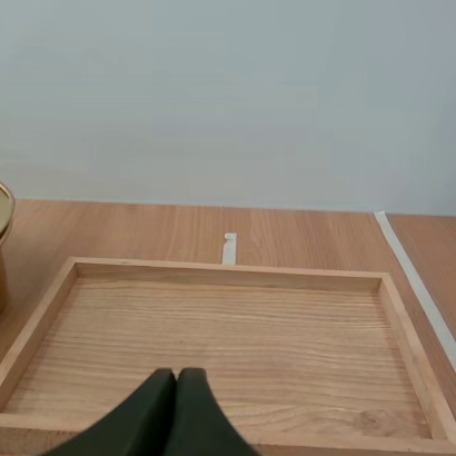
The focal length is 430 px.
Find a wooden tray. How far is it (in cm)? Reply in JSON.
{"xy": [311, 356], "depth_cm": 29.0}
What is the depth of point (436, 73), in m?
0.40
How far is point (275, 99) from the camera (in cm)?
41.3
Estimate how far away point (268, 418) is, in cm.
24.8
